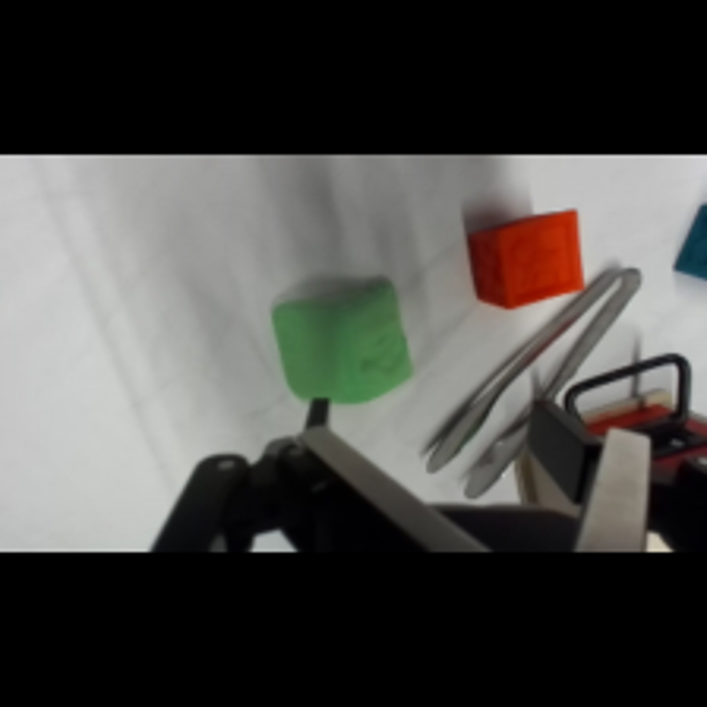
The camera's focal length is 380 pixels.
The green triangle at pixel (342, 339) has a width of 3.7 inches.
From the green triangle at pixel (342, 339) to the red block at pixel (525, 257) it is 5.4 inches.
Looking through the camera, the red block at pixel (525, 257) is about 10.2 inches away.
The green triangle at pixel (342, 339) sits 10.3 inches from the camera.
